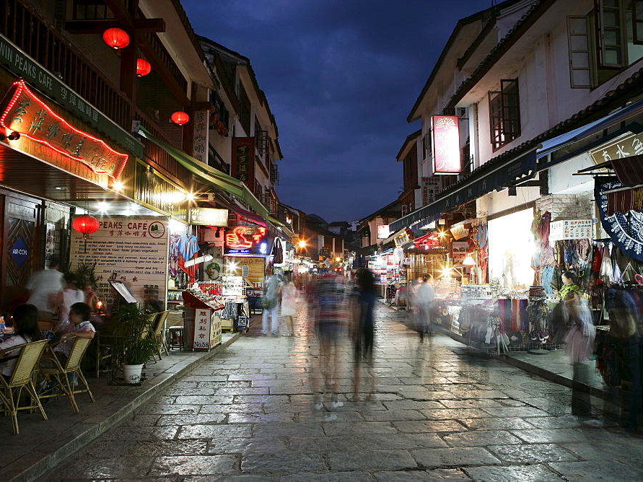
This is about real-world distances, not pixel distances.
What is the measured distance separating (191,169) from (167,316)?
340 centimetres

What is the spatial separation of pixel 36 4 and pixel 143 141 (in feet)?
10.2

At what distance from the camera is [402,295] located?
83.5 feet

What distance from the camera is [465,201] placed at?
12.1m

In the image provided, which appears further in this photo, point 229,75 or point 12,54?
point 229,75

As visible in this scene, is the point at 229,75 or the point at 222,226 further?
the point at 229,75

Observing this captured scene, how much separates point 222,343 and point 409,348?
4989 mm

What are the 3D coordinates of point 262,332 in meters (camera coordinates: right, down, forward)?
(-2.03, 3.12, 15.60)

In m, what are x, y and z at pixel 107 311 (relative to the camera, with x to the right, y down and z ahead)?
(-4.56, 1.50, 9.61)

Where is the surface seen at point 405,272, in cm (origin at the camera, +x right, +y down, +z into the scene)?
(566, 213, 3117)

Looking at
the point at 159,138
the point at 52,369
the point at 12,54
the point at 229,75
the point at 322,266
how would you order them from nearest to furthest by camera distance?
1. the point at 12,54
2. the point at 52,369
3. the point at 159,138
4. the point at 229,75
5. the point at 322,266

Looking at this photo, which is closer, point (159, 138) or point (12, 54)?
point (12, 54)

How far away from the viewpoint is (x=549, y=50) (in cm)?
1235

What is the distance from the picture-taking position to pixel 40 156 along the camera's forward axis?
5.95 metres

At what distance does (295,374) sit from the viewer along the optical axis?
8.73m

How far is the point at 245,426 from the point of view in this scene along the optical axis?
5655 mm

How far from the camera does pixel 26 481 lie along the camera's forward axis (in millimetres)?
3952

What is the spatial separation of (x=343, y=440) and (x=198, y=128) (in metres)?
12.6

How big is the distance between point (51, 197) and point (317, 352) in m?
6.85

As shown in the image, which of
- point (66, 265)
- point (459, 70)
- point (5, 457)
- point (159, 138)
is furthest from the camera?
point (459, 70)

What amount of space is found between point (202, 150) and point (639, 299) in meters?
12.7

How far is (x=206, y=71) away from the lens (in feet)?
50.0

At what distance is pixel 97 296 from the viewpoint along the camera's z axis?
9680 millimetres
